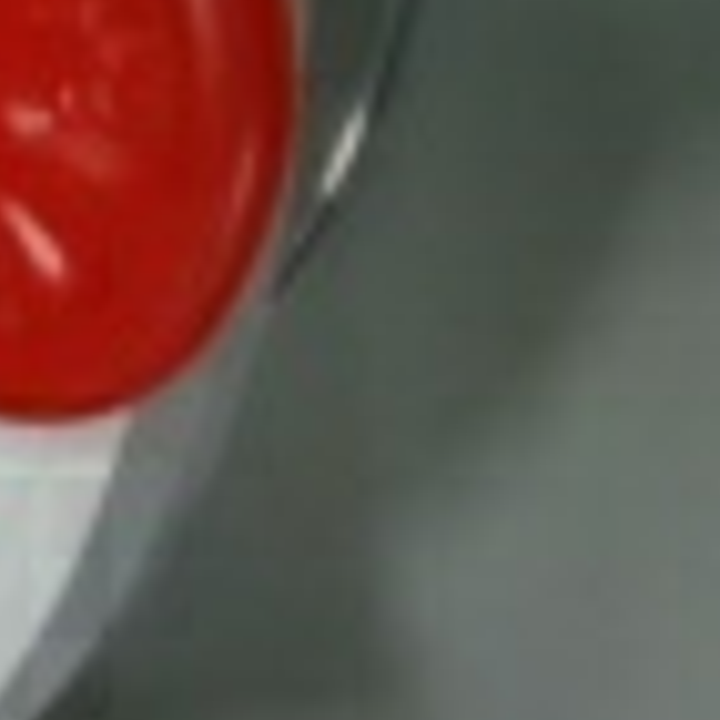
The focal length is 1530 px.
**depth check: pixel (319, 278) beyond pixel (35, 55)? Yes or no?**
Yes

**How far do you reckon pixel (633, 329) is from pixel (319, 278)?**
5.1 centimeters

**Estimate the camera's range to pixel (349, 86).**
22.9 centimeters

**Note to self: check how much farther pixel (633, 329) is from the camera than pixel (228, 25).**
11.3 centimeters

**What's the depth of pixel (471, 522) in this frame?**
24.1 centimeters

